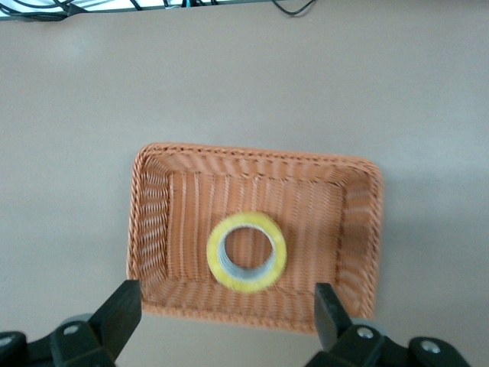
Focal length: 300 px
Prompt: I'd like the distance from the camera to the brown basket at (323, 199). Round it.
Response: 18 inches

Prompt: How long is it, the brown basket at (323, 199)? Round it.
Response: 14 inches

Prompt: Quick one: depth of the tape at (247, 280)? Round it.
Response: 17 inches

Prompt: Could a parallel gripper set to 8 inches close around the tape at (247, 280)? Write 1 for yes and 0 for no.
Response: 1

Prompt: Do you know how wide the brown basket at (323, 199) is? Round it.
Response: 10 inches

